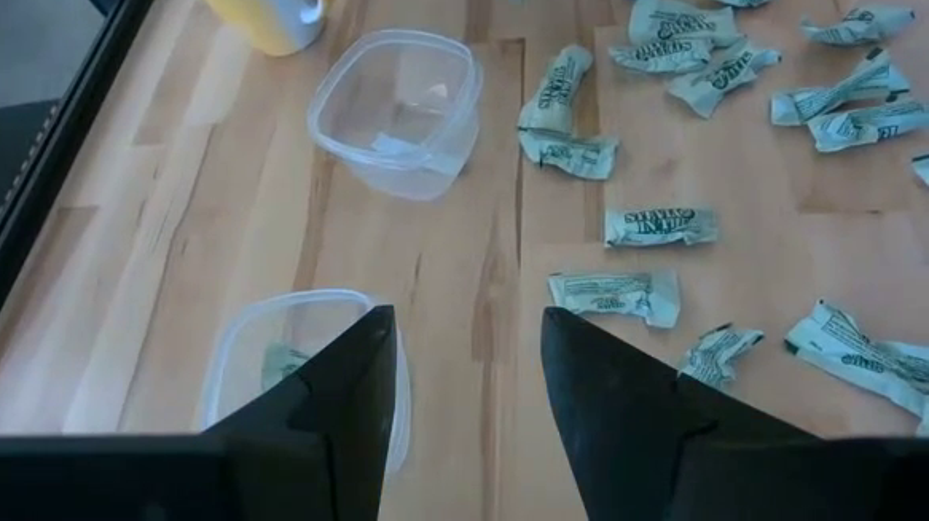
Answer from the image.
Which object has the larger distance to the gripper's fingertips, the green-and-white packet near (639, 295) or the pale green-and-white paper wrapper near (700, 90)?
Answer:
the pale green-and-white paper wrapper
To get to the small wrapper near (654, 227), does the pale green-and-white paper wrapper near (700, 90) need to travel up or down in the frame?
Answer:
down
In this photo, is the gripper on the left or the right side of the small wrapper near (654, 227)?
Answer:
left
